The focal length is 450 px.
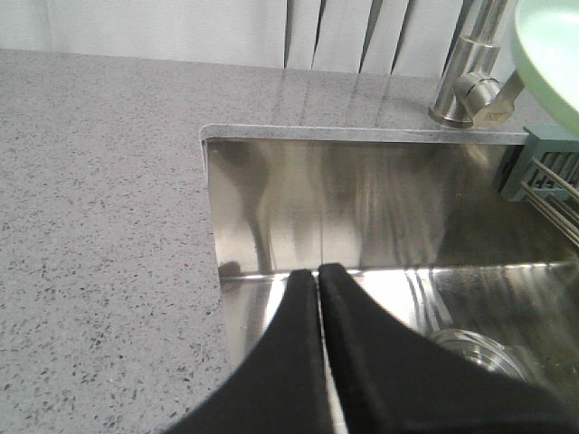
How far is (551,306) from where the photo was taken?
54.9 centimetres

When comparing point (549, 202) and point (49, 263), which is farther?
point (549, 202)

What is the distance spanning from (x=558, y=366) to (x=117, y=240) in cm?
47.4

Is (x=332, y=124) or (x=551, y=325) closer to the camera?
(x=332, y=124)

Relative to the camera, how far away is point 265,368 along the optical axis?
0.237 feet

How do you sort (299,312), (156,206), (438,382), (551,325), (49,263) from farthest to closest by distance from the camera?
(551,325)
(156,206)
(49,263)
(299,312)
(438,382)

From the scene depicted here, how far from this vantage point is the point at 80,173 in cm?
32.1

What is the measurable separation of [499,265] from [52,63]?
0.588 m

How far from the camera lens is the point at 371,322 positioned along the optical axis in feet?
0.271

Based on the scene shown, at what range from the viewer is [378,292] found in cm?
54.5

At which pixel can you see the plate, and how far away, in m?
(552, 50), 0.347 m

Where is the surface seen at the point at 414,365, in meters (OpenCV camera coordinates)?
(0.020, 0.025, 0.067)

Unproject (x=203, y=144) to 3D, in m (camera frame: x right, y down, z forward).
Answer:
(-0.068, -0.047, 0.408)

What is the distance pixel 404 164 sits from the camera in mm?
507

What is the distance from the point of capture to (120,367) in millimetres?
202

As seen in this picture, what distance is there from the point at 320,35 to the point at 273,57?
65mm

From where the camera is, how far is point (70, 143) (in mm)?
351

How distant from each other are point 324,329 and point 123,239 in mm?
196
